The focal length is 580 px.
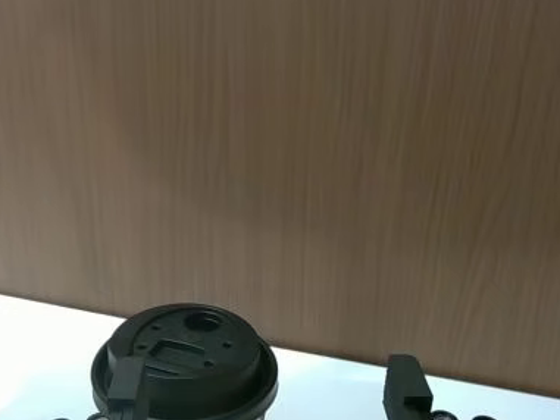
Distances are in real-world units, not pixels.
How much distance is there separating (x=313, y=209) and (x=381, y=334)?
0.360 ft

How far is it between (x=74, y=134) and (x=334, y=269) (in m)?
0.231

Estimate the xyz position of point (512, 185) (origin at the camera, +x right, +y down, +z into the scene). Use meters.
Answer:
(0.149, -0.015, 0.386)

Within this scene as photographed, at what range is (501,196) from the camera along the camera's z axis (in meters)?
0.389

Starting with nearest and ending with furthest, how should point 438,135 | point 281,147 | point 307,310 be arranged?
point 438,135
point 281,147
point 307,310

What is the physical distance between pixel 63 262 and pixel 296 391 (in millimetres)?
237

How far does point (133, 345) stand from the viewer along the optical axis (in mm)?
265

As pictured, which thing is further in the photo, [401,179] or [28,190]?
[28,190]

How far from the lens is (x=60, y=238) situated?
19.35 inches

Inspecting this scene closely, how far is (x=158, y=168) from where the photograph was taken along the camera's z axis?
0.446m

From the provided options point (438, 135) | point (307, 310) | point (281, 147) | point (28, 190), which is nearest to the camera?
point (438, 135)

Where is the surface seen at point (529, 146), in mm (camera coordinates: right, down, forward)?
(155, -39, 376)

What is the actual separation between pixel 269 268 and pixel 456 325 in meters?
0.143

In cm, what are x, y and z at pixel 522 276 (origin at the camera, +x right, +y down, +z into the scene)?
(16.3, 4.6, 40.2)

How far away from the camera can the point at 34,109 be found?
0.457 metres

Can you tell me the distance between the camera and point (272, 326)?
465 millimetres

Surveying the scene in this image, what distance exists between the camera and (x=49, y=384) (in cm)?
40.5

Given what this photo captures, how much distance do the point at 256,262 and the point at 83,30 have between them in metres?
0.218

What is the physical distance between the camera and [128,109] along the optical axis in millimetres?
436

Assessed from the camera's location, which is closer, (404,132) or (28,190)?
(404,132)

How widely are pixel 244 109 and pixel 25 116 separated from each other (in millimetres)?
189

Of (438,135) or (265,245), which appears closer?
(438,135)

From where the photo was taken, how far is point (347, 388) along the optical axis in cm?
42.3
